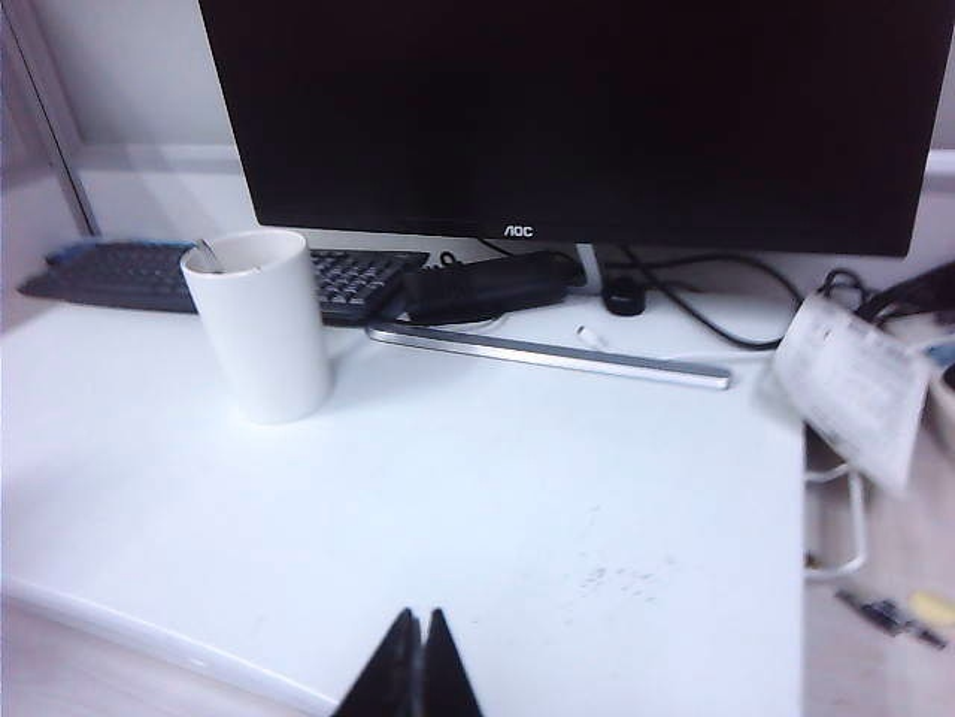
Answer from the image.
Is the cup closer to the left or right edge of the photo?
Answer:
left
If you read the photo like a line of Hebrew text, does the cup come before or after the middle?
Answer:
after
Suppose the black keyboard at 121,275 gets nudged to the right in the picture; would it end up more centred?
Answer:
yes
